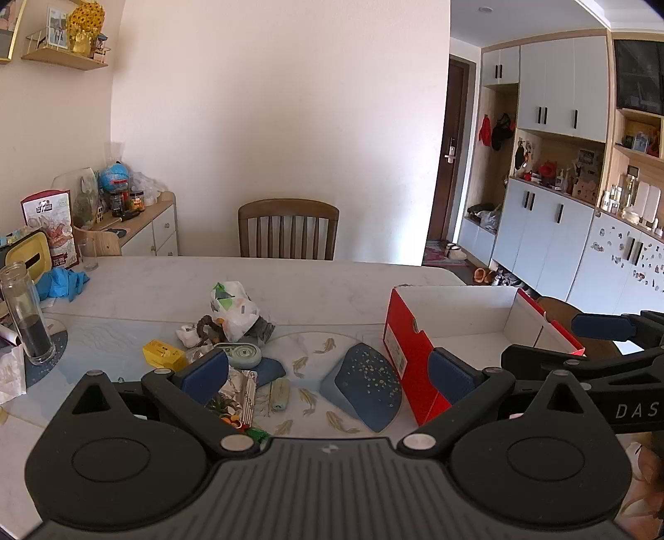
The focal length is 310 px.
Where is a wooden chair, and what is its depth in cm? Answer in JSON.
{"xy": [288, 229], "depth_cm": 142.1}
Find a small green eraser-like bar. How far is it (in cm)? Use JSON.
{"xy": [280, 393], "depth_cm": 39.5}
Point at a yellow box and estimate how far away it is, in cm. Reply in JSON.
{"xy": [162, 354], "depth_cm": 40.7}
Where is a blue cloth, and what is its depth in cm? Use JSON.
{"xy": [62, 283], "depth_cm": 53.8}
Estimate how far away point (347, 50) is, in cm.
113.6
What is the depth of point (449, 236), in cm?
328.8
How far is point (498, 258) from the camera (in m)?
2.570
